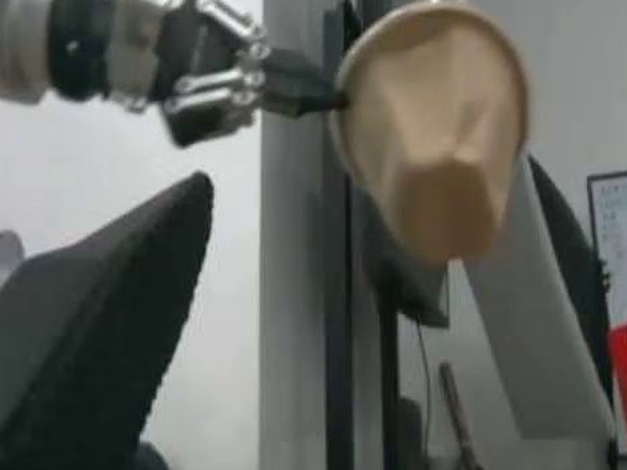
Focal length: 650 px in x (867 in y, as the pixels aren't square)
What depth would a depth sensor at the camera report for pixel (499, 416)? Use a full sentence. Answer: Pixel (499, 416) has a depth from the camera of 2.95 m.
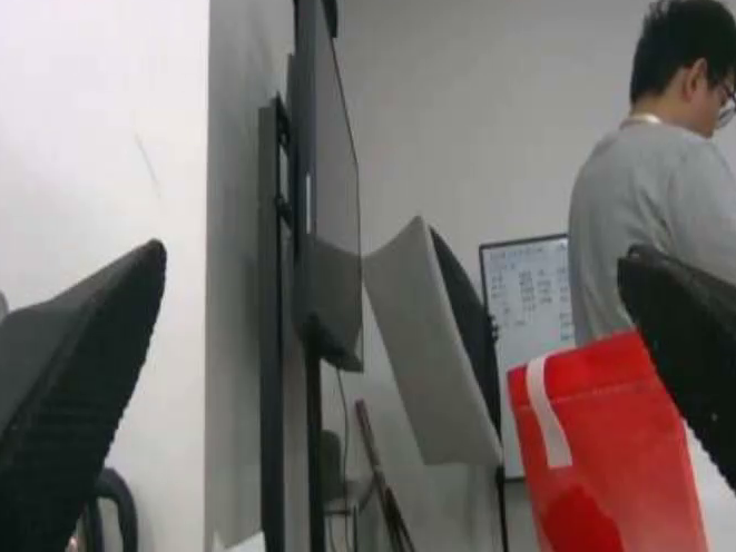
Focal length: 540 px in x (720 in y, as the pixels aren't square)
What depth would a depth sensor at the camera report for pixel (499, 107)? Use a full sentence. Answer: Pixel (499, 107) has a depth from the camera of 3.45 m.
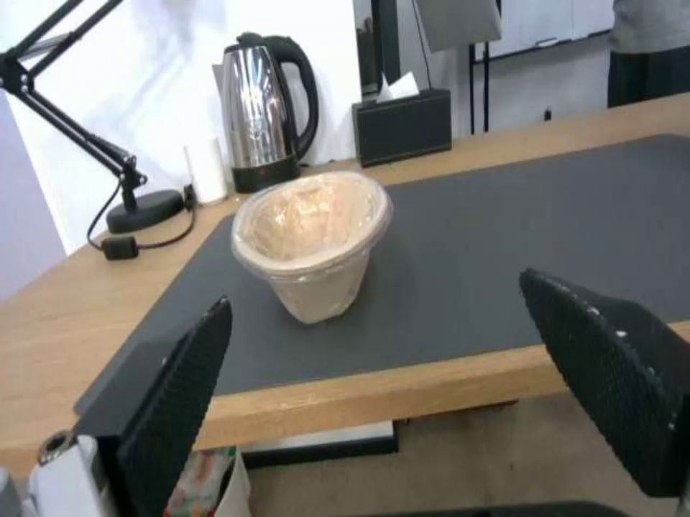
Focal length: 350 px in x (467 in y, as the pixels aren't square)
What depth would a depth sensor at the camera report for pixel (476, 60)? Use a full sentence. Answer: Pixel (476, 60) has a depth from the camera of 2.68 m.
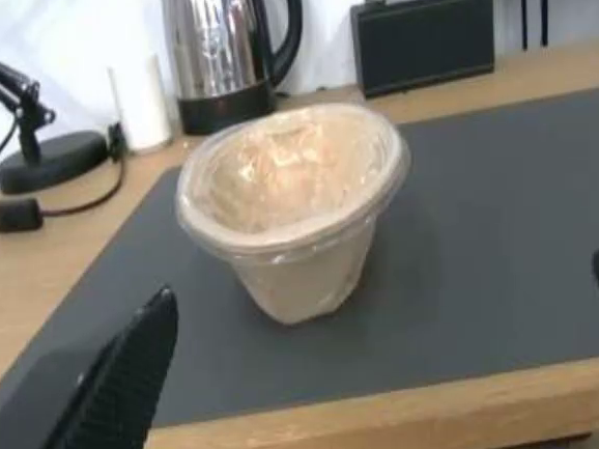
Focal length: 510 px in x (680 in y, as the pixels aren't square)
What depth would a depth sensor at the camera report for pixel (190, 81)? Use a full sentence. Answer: Pixel (190, 81) has a depth from the camera of 0.81 m.
